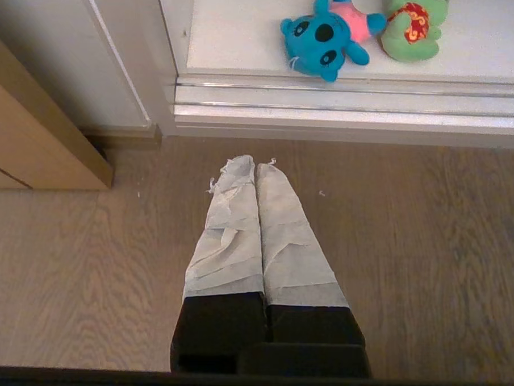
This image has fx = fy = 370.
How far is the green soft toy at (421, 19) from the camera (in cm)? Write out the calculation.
True size ~ 10.9 cm
Edge pixels: (387, 13), (441, 23)
Size in pixels = sqrt((441 - 387)**2 + (23 - 13)**2) = 55 px
Depth = focal length * true size / size in pixels = 370 * 10.9 / 55 = 73.3 cm
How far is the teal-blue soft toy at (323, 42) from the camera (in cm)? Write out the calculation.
True size ~ 16.8 cm
Edge pixels: (291, 67), (363, 13)
Size in pixels = sqrt((363 - 291)**2 + (67 - 13)**2) = 90 px
Depth = focal length * true size / size in pixels = 370 * 16.8 / 90 = 69.1 cm
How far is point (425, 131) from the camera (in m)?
0.72
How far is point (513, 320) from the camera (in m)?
0.64
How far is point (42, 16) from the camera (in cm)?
44.1
